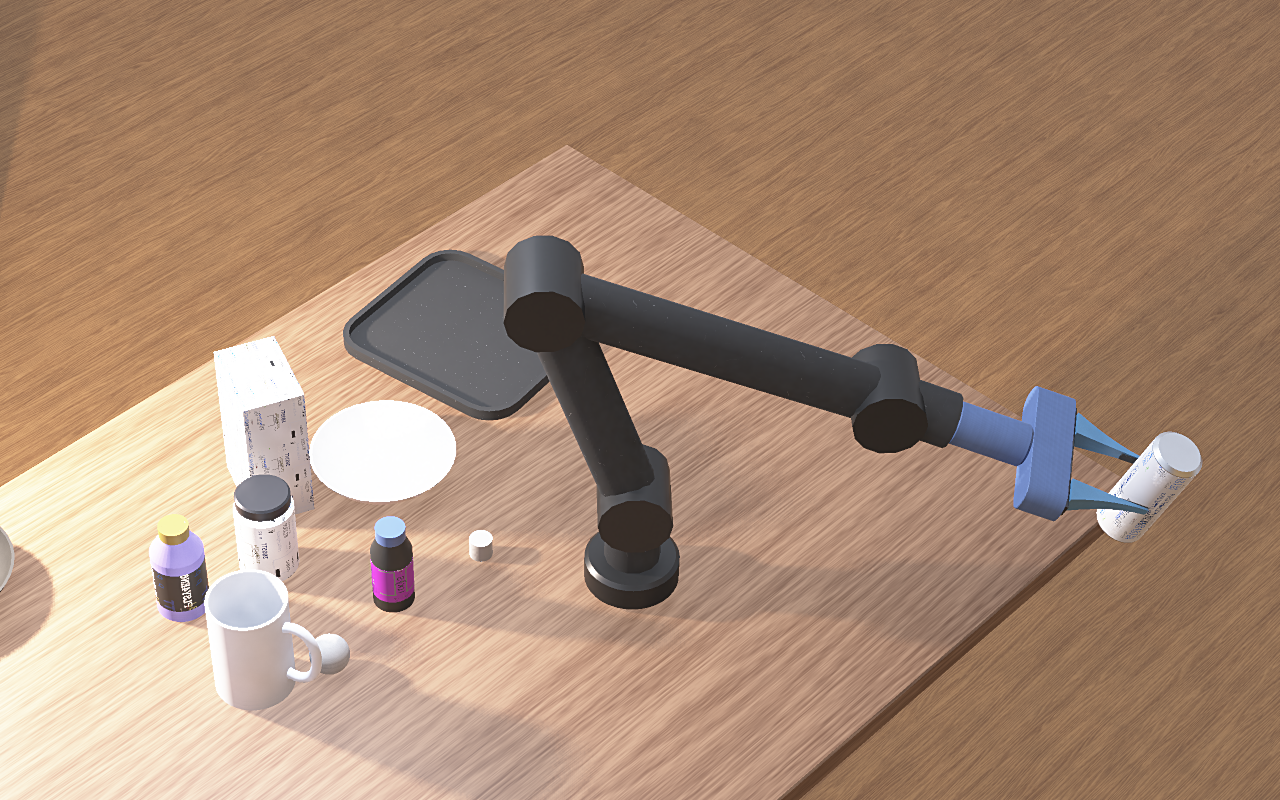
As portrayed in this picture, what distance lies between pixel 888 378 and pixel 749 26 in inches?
86.34

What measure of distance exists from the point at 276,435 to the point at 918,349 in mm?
1577

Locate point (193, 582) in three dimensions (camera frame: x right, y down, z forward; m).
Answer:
(-0.439, 0.179, 2.447)

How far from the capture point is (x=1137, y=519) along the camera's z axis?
2.476 m

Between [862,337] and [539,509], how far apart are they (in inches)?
17.99

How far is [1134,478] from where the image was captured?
8.044ft

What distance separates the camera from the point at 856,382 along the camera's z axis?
239.3 cm

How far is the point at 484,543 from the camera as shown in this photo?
2.537 m

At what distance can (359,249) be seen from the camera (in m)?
4.004

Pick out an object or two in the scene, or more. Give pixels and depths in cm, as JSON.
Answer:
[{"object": "cylinder", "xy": [481, 545], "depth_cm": 253.5}, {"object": "can", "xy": [1151, 485], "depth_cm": 243.5}]

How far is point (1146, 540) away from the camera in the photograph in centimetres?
356.9

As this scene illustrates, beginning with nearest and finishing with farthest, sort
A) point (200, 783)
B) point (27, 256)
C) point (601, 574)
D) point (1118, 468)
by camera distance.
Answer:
point (200, 783), point (601, 574), point (1118, 468), point (27, 256)

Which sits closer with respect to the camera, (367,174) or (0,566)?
(0,566)

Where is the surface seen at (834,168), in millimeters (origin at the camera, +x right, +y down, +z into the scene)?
(328, -390, 4196)

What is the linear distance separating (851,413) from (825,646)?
0.242 metres

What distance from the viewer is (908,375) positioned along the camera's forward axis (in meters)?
2.420

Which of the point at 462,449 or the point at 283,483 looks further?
the point at 462,449

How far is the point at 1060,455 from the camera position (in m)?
2.441
